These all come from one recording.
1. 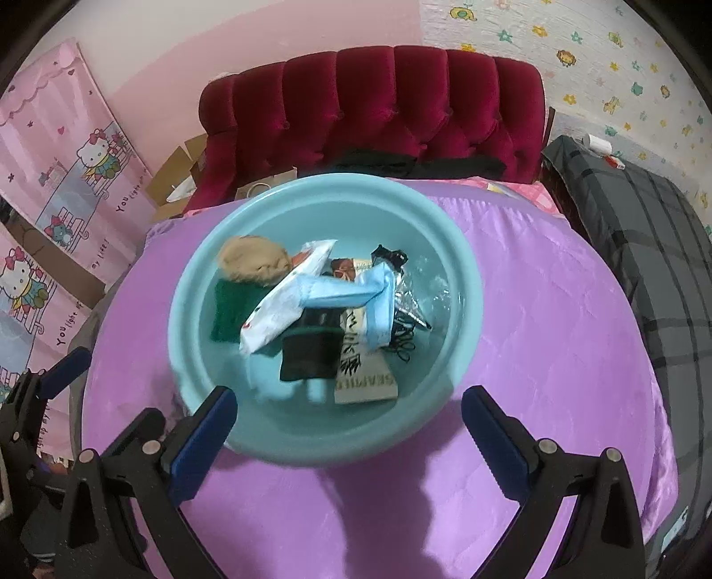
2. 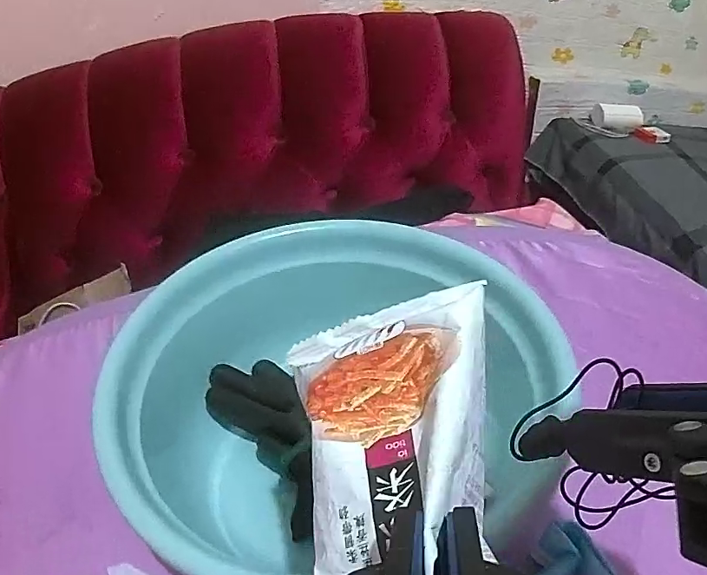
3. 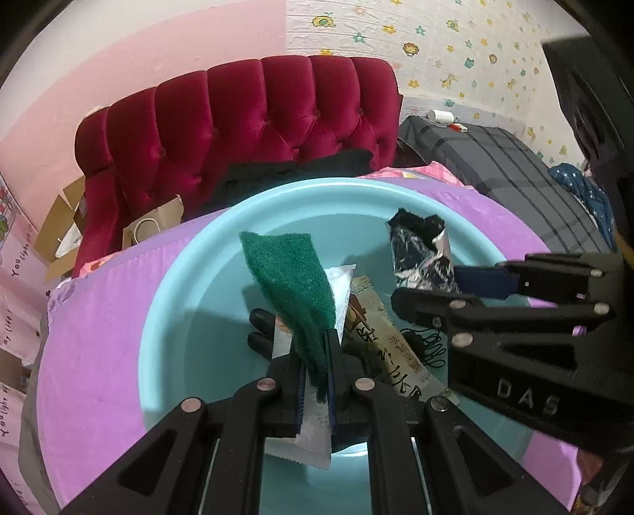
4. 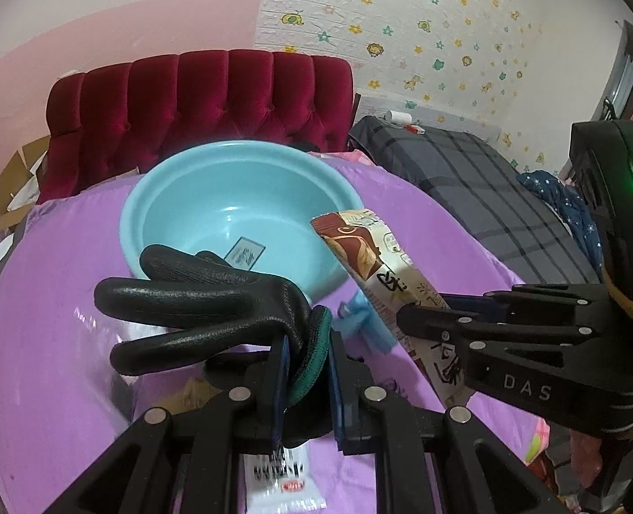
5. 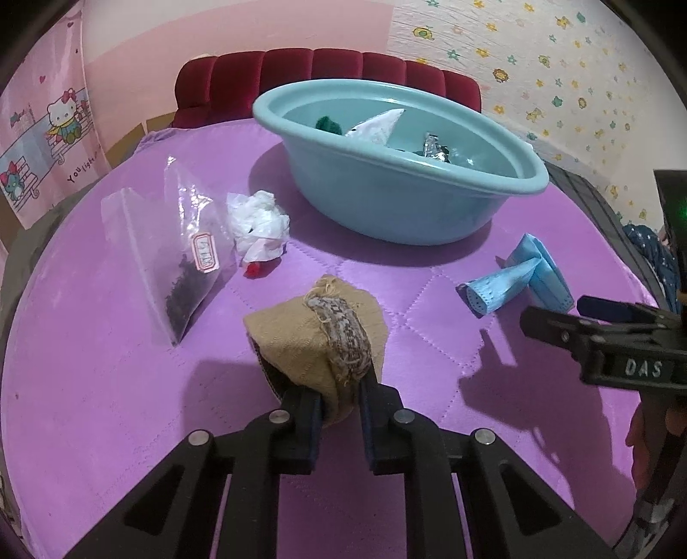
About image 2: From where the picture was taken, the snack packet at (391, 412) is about 143 mm away.
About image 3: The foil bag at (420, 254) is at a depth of 131 mm.
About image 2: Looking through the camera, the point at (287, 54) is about 963 mm away.
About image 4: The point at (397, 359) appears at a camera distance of 300 mm.
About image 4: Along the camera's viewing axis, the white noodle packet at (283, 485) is 181 mm out.
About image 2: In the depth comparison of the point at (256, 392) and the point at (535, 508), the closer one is the point at (535, 508).
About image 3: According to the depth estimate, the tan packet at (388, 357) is 180 mm from the camera.
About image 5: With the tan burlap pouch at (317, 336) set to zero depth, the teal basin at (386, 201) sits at 54 mm.
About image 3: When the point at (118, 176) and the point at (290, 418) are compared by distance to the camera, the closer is the point at (290, 418).
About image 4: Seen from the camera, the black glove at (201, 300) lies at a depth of 110 mm.
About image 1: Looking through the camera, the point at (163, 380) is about 282 mm away.
